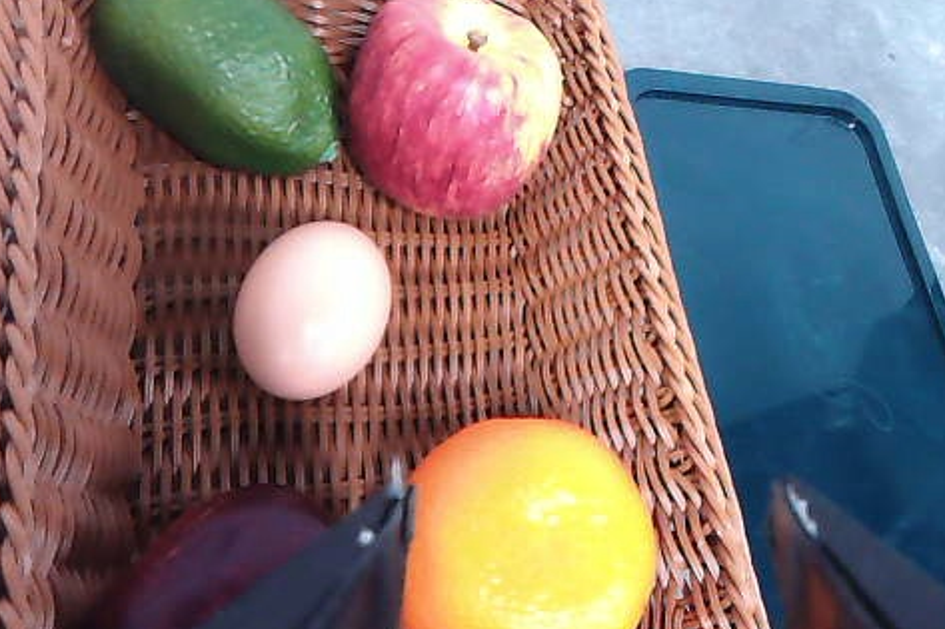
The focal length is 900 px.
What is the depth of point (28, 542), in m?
0.200
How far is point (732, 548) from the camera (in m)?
0.276
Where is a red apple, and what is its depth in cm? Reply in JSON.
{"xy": [458, 80], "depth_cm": 28.5}
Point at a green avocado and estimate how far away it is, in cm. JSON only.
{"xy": [196, 42], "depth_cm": 27.3}
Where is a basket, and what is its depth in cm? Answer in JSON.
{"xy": [116, 410], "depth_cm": 25.8}
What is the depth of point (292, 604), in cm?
9.2
